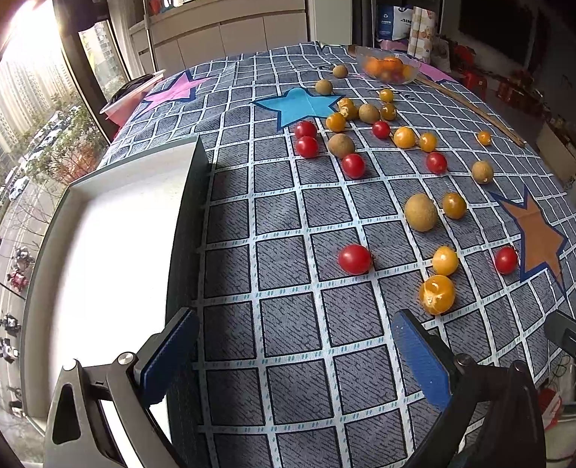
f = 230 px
Could you check which is nearer to the camera, point (276, 169) or the red tomato located at (354, 259)? red tomato located at (354, 259)
From the orange fruit located at (437, 294), how far is the white tray located at (115, 249)? Use cm. 25.6
distance camera the orange fruit located at (437, 294)
Use cm. 11.3
Point (353, 416) from the red tomato located at (354, 259), distance? Use cm. 9.6
Guess how far point (353, 416) is from the lens. Use cm. 9.7
What's the camera depth reading for the white tray located at (115, 249)? Use cm. 17.1
Which is nearer to the camera, would you say: point (411, 413) or point (348, 117)? point (411, 413)
